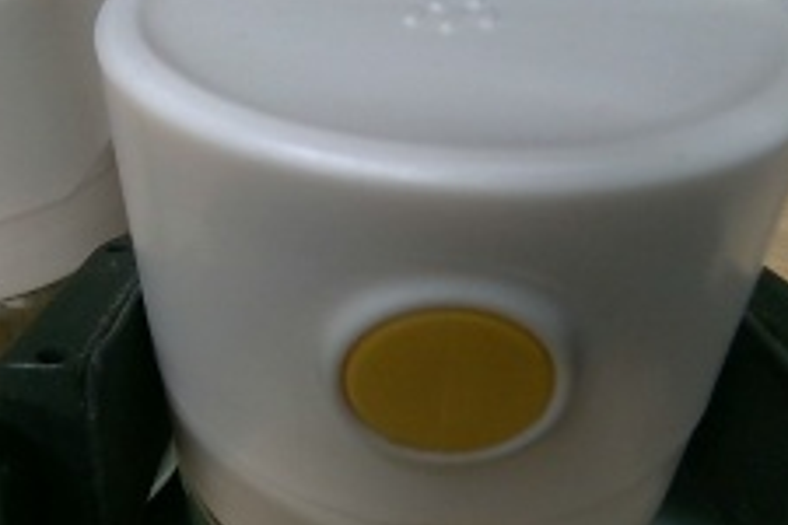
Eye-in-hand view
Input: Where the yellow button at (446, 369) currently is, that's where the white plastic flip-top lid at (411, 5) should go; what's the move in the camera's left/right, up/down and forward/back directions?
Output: 0.1cm to the right, 2.5cm down and 1.0cm back
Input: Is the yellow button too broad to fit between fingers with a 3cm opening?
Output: No
